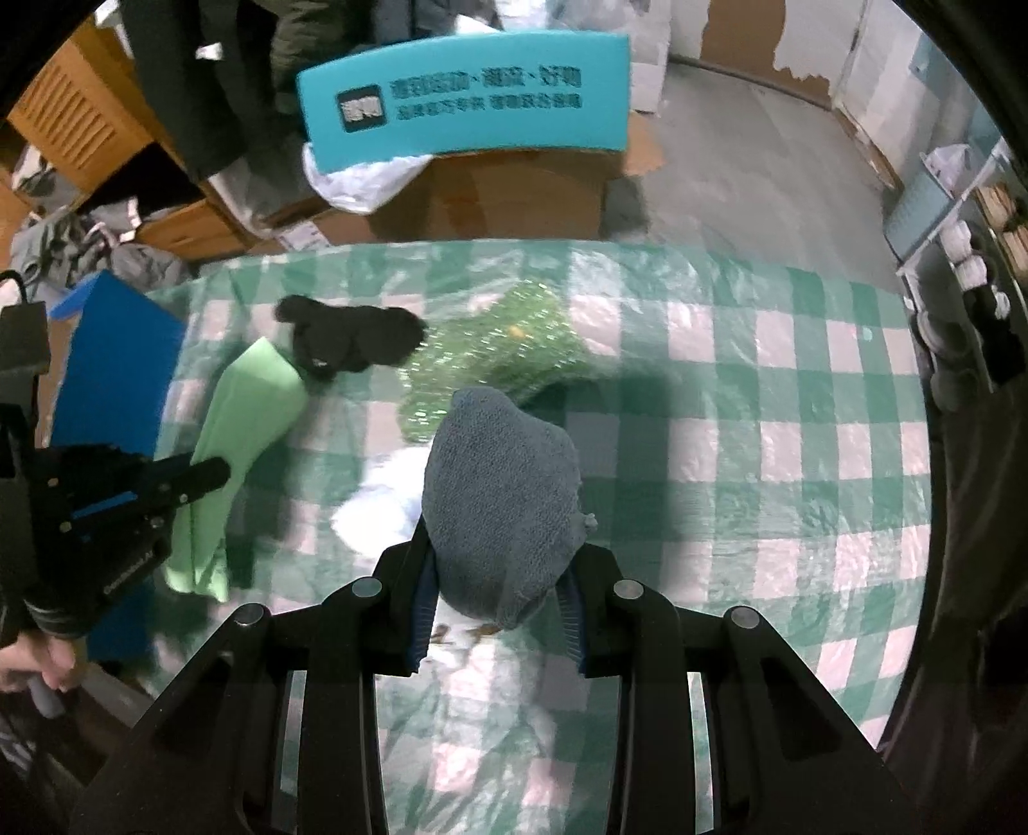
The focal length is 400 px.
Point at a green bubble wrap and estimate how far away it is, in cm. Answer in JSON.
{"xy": [519, 346], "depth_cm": 20.0}
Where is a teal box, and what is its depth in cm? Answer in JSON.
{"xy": [544, 88], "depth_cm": 28.0}
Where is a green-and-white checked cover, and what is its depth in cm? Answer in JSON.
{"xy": [747, 430], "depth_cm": 19.6}
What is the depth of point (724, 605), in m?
0.176
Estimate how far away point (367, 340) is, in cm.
20.9
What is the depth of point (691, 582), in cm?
18.5
